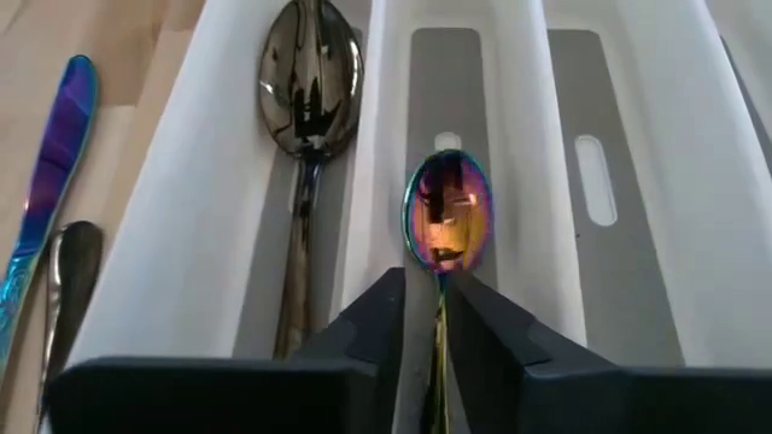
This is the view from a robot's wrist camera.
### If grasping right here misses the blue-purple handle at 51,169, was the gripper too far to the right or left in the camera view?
Right

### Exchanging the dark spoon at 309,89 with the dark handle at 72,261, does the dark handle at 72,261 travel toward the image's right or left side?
Right

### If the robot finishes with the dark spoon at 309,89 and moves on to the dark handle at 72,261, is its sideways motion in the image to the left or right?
Left

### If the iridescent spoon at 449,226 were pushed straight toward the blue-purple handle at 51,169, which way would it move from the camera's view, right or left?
Left

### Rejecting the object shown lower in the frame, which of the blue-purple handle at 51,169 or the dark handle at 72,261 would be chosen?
The blue-purple handle

